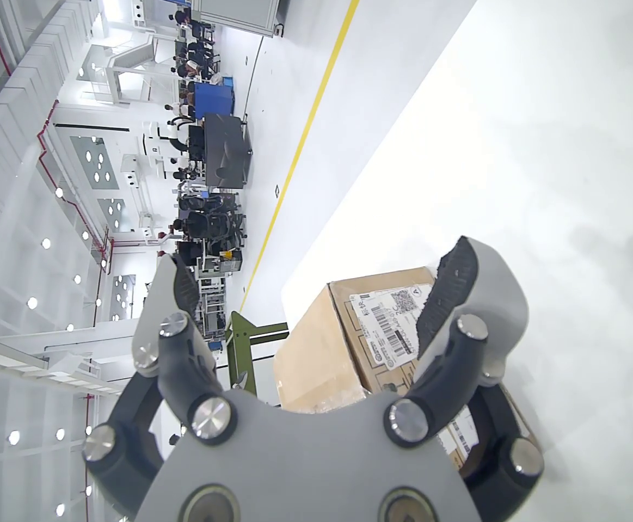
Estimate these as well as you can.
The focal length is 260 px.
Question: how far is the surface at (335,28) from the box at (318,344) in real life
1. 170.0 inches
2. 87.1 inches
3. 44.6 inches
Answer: 2

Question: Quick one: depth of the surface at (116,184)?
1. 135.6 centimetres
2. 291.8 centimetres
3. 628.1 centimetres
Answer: 3

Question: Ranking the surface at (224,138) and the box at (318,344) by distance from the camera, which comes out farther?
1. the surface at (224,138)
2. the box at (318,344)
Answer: 1

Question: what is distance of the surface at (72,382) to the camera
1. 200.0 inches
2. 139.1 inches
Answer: 1

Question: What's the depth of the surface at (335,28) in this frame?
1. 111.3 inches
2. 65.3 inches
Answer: 2

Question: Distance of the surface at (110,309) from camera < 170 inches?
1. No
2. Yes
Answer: 1

